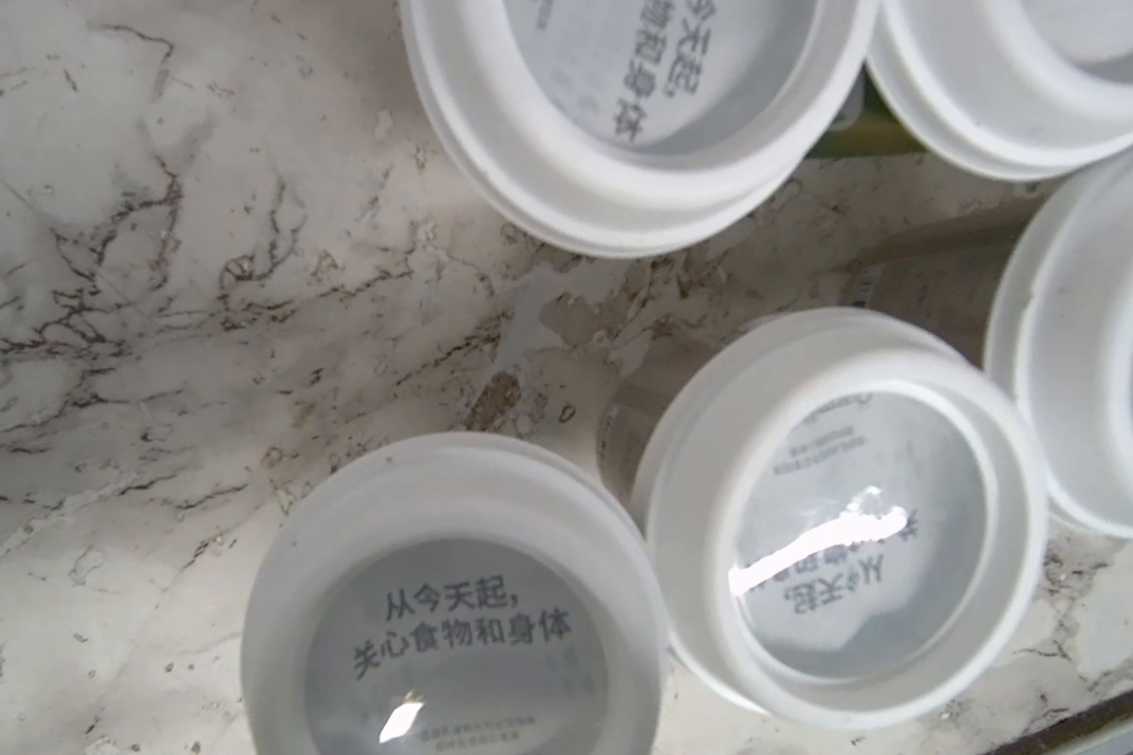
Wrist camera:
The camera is 0.177 m above the counter.
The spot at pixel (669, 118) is 0.076 m above the counter.
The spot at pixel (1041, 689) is 0.000 m above the counter.
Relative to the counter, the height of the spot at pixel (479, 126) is 0.079 m.
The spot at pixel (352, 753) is 0.082 m above the counter.
